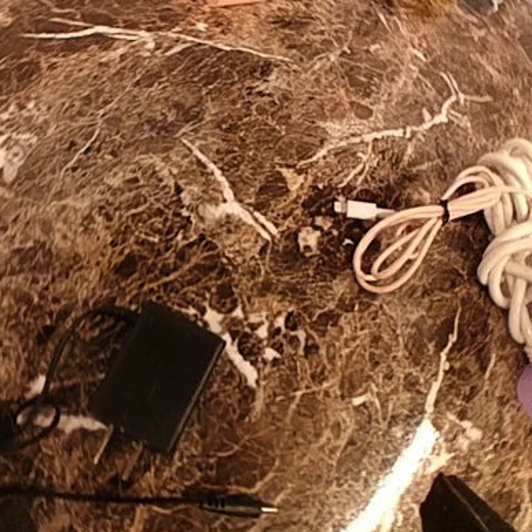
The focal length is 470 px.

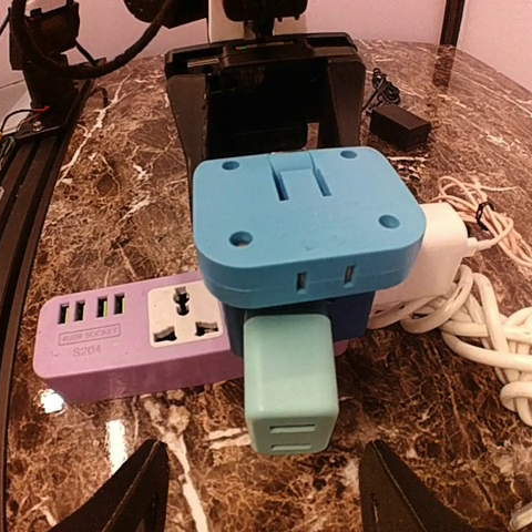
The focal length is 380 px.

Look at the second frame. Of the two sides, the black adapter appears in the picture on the right.
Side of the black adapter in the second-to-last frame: left.
